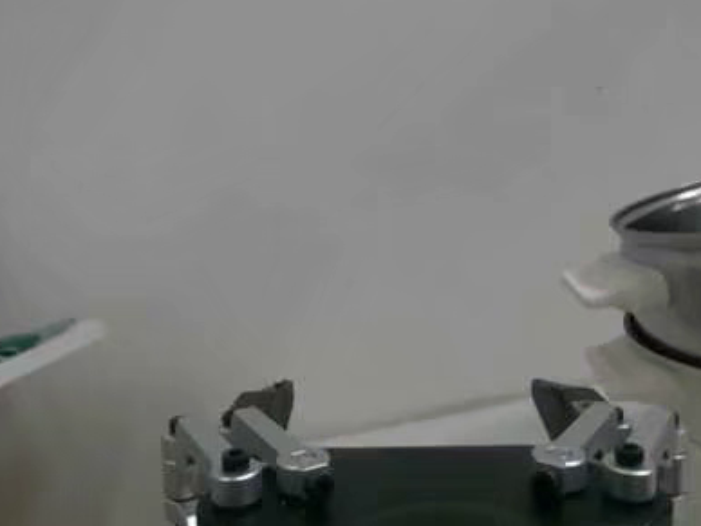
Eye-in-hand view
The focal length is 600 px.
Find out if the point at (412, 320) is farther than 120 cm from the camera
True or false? false
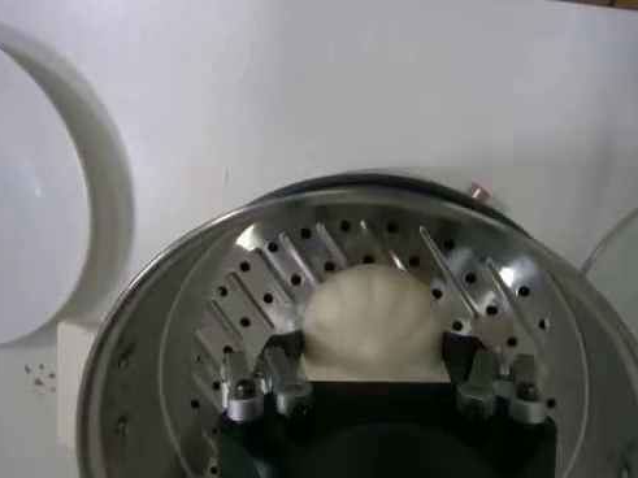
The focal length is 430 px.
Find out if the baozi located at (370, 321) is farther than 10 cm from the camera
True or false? true
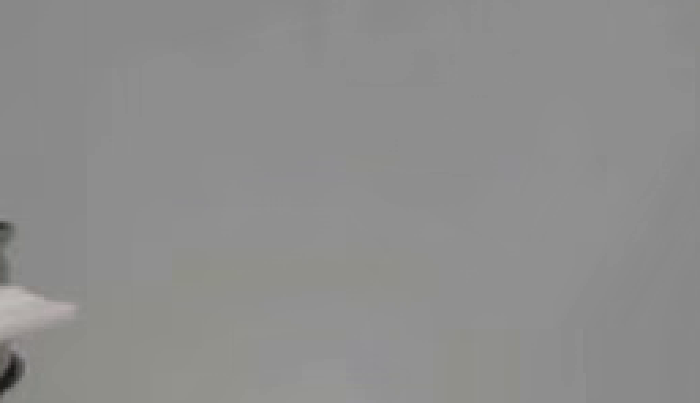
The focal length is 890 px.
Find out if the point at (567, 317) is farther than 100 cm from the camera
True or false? false
